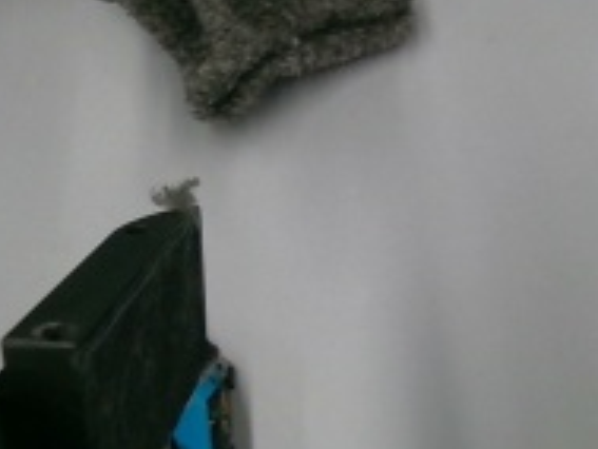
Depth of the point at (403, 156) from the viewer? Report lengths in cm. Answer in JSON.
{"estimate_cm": 30.4}
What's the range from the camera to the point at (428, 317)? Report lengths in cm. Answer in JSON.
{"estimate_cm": 27.1}
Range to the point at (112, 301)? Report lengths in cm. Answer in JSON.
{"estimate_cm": 7.4}
